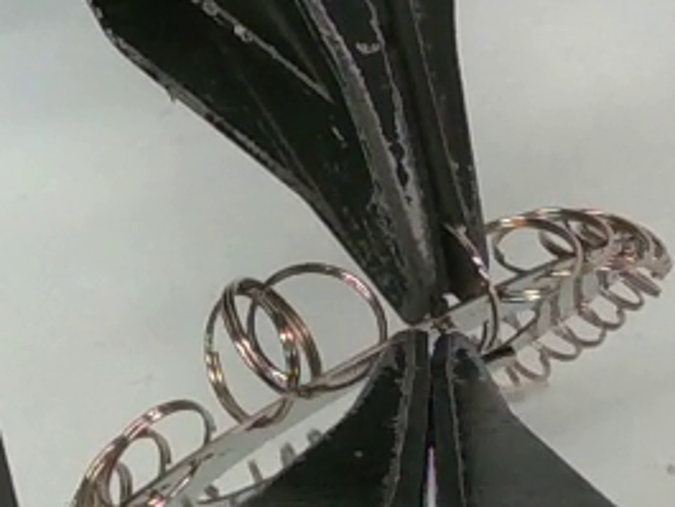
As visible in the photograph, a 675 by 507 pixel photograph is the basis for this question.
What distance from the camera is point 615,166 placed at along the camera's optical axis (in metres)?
0.46

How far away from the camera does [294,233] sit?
42.8cm

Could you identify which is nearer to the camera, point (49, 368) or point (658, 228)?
point (49, 368)

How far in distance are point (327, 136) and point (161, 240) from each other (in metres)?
0.27

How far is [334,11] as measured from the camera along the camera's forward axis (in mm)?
139

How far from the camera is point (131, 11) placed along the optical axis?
0.17 m

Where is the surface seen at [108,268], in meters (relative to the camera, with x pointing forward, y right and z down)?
(0.414, -0.092, 0.006)

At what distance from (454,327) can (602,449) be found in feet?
0.88

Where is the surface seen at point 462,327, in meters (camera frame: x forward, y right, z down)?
(0.163, 0.021, 0.012)

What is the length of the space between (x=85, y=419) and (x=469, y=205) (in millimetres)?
273

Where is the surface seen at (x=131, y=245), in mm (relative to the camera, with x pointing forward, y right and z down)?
(419, -84, -3)

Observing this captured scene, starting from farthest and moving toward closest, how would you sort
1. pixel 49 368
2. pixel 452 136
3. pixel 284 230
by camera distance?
pixel 284 230
pixel 49 368
pixel 452 136

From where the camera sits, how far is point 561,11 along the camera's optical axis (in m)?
0.49

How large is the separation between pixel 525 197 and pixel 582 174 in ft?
0.10

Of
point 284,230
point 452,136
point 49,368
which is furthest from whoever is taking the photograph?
point 284,230

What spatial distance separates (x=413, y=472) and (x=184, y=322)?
323 mm

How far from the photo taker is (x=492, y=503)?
0.275 feet

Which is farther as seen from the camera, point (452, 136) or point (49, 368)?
point (49, 368)

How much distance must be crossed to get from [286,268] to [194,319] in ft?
0.14

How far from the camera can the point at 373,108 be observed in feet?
0.47

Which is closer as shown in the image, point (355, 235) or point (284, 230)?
point (355, 235)

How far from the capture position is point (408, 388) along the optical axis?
117mm

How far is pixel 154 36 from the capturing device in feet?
0.57
